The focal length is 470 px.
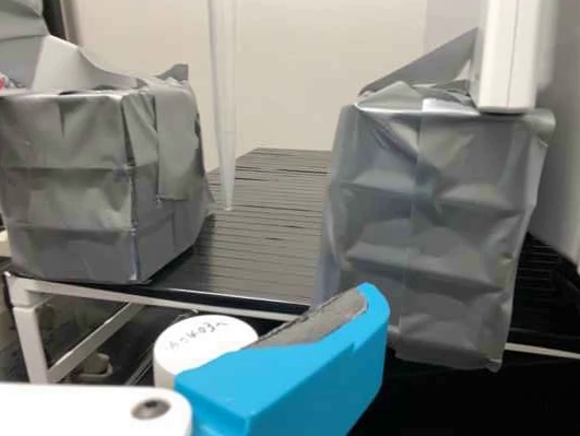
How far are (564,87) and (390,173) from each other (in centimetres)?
9.7

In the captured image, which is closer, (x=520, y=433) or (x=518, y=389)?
(x=520, y=433)

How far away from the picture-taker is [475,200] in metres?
0.20

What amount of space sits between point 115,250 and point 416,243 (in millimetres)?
174

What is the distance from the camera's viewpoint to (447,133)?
0.635 ft

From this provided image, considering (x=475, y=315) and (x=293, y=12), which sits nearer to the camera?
(x=475, y=315)

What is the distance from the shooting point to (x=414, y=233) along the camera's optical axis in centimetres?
21.1

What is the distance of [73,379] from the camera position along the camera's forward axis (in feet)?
1.36

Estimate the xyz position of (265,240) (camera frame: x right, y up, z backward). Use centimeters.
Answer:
(-1.9, -1.8, -36.9)

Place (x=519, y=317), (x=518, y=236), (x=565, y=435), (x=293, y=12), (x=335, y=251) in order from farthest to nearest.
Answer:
(x=293, y=12)
(x=565, y=435)
(x=519, y=317)
(x=335, y=251)
(x=518, y=236)

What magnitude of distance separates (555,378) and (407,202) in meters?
0.35

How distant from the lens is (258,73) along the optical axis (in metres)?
0.79

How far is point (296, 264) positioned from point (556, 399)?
0.947 ft

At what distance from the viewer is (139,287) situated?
29.2 centimetres

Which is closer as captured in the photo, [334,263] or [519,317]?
[334,263]

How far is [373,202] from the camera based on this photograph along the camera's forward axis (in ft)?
0.69

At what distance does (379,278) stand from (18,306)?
9.73 inches

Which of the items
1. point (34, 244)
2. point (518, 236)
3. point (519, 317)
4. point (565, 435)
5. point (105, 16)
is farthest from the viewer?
point (105, 16)

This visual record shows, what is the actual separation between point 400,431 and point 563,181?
25.4cm

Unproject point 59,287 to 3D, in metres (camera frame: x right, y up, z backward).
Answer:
(-0.145, -0.045, -0.307)

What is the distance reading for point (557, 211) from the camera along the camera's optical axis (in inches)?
8.95

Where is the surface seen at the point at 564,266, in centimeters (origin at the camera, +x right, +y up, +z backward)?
(13.3, -2.3, -22.9)

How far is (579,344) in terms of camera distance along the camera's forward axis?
0.775ft
